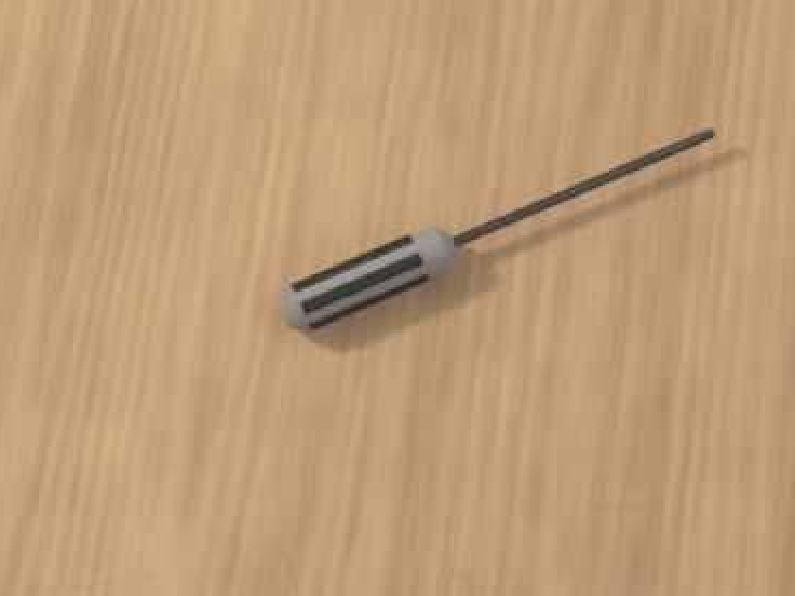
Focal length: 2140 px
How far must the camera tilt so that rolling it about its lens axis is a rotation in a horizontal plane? Approx. 18 degrees.
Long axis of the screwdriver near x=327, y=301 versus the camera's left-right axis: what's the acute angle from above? Approx. 23 degrees.
